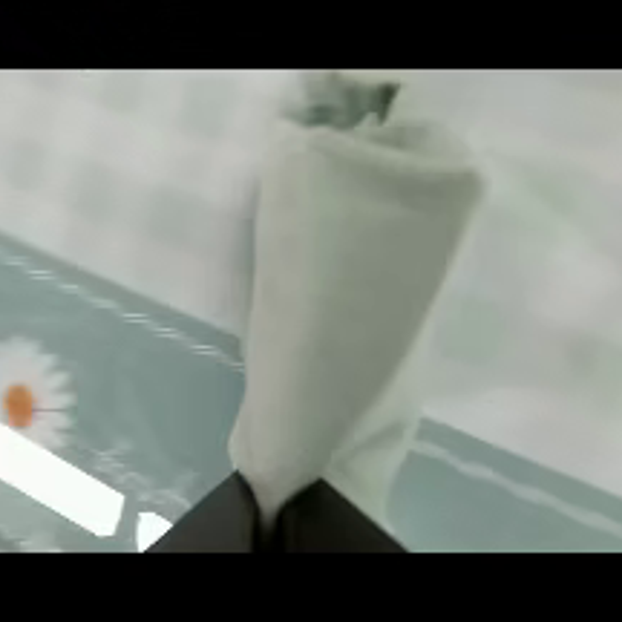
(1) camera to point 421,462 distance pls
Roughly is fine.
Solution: 42 centimetres.
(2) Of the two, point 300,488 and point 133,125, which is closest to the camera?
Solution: Point 300,488.
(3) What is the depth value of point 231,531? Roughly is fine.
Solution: 14 centimetres.
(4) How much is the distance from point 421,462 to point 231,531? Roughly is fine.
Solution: 30 centimetres.
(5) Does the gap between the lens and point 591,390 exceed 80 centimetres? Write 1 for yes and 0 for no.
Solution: 0
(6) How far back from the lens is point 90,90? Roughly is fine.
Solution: 48 centimetres.
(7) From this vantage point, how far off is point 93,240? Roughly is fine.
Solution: 50 centimetres.
